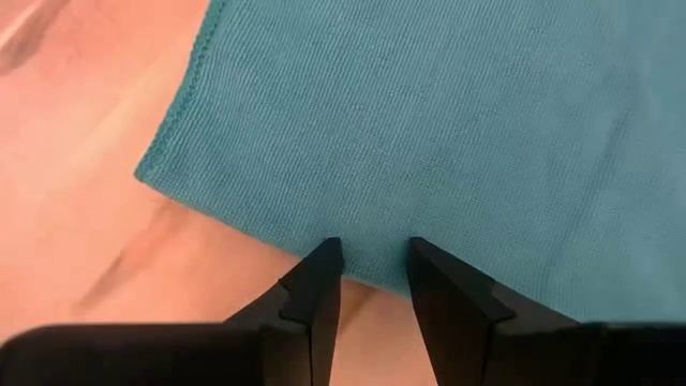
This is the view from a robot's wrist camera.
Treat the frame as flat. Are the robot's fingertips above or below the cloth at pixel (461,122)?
below

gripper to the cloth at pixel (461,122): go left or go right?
right

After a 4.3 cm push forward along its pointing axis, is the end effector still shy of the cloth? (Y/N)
N

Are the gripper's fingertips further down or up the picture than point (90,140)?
down

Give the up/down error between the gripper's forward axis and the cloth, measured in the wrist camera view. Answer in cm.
3.9 cm up

